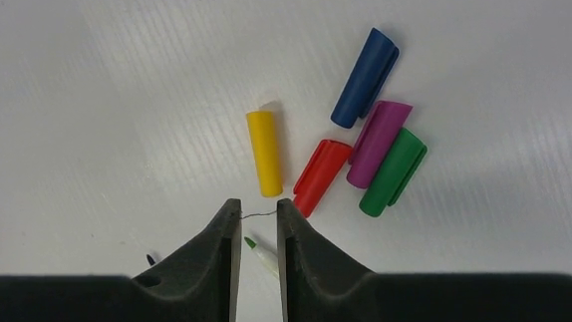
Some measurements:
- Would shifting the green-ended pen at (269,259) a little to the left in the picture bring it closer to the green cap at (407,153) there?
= no
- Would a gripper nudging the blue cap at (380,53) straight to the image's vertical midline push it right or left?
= left
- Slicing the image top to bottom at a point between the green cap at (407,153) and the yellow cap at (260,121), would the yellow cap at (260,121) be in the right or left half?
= left
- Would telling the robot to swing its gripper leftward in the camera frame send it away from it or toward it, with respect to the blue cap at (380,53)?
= away from it
